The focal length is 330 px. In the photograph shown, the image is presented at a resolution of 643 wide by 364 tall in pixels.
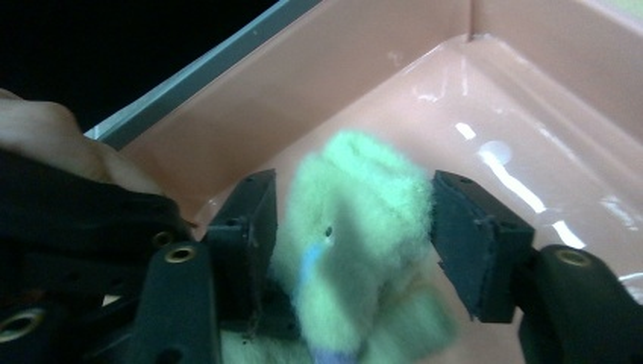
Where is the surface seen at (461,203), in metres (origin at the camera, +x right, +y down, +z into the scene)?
(0.036, 0.006, 0.085)

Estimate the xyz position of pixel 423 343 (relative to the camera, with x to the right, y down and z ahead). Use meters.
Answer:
(0.031, 0.048, 0.098)

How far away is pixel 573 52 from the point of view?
0.523 feet

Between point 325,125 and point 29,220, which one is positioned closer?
point 29,220

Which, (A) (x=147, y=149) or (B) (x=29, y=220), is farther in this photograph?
(A) (x=147, y=149)

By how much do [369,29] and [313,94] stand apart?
0.050 metres

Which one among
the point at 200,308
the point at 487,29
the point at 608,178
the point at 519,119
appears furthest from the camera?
the point at 487,29

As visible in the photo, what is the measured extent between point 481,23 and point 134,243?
0.220 m

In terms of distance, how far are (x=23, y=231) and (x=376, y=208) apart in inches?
3.52

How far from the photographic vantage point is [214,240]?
0.070 metres

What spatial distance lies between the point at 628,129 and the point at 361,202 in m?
0.142

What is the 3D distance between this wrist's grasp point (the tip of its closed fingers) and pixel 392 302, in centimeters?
3.5

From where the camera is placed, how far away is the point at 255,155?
225mm

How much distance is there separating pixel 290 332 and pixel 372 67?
0.550 feet

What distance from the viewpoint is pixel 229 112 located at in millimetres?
192

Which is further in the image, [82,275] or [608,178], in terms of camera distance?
[608,178]

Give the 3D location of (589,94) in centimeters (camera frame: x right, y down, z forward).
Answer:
(13.6, -4.4, 16.6)

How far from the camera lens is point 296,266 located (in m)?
0.118

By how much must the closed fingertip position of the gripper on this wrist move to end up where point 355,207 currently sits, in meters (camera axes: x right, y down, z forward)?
(0.004, 0.003, 0.007)

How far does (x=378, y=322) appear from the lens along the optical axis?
0.317ft

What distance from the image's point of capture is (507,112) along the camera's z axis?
0.608 feet

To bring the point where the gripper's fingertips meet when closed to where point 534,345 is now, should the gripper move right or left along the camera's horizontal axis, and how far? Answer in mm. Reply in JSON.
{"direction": "right", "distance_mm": 31}

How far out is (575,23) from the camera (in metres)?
0.150

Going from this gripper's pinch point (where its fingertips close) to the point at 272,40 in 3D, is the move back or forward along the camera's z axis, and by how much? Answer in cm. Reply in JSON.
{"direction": "forward", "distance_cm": 5.9}

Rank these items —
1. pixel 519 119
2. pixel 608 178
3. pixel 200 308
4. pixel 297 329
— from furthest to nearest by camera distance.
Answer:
pixel 519 119
pixel 608 178
pixel 297 329
pixel 200 308

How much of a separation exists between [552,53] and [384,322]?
168 millimetres

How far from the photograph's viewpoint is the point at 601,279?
2.43 inches
